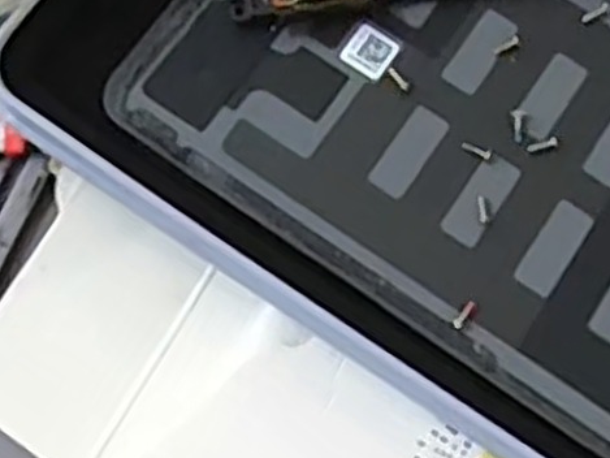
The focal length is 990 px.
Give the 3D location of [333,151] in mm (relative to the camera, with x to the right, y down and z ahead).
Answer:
(5, -14, 174)

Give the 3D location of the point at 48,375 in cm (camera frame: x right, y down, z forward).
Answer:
(-4.4, 2.5, 17.5)

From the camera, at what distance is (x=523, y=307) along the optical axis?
16.8 cm

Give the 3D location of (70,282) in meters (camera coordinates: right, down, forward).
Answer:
(-0.041, 0.009, 0.179)

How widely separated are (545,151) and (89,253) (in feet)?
0.273

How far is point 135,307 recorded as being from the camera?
17.9 cm

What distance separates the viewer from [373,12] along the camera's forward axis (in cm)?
17.9

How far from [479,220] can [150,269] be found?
5.9cm

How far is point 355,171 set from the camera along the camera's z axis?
174 millimetres

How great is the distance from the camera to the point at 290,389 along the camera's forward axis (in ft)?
0.573

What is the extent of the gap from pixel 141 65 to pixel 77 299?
0.043 m

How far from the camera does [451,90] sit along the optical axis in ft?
0.581

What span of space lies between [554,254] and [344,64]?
51 millimetres

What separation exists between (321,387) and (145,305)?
34 mm

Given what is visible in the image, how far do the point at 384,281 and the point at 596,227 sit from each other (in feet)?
0.127

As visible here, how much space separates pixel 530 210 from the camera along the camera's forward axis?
17.2 centimetres

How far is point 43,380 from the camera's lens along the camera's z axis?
0.175 m

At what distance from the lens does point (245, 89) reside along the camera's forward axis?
17.7cm
